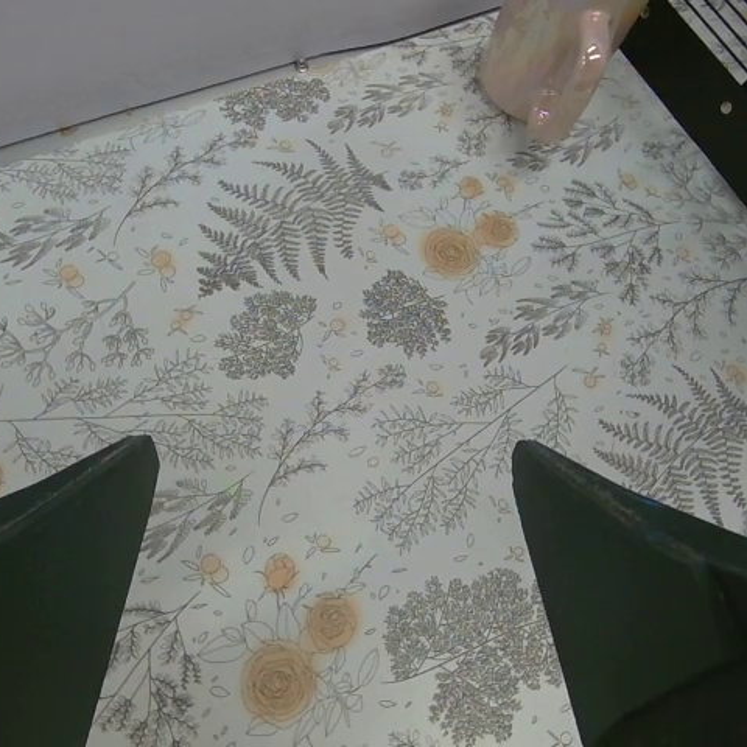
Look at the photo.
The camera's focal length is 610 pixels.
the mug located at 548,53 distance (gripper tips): 14.4 inches
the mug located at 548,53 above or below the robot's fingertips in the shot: above
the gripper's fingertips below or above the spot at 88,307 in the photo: below
